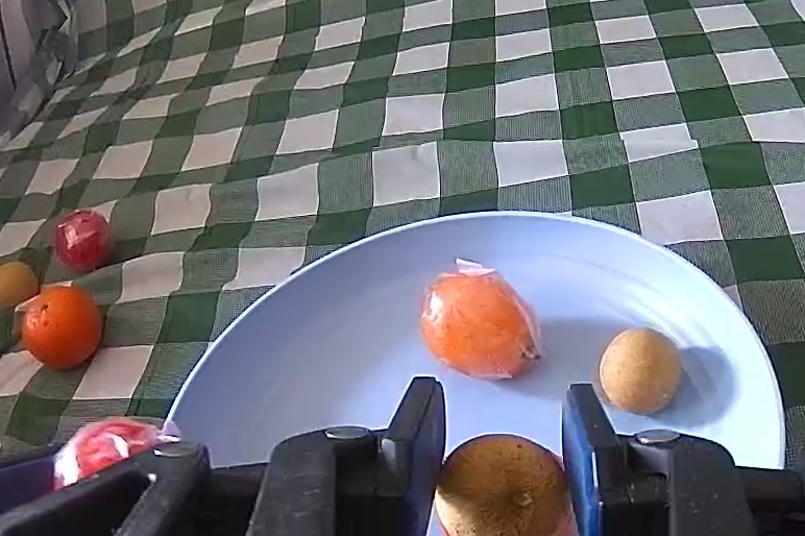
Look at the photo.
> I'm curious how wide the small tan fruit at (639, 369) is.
28 millimeters wide.
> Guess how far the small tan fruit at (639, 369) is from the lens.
240 millimeters, roughly.
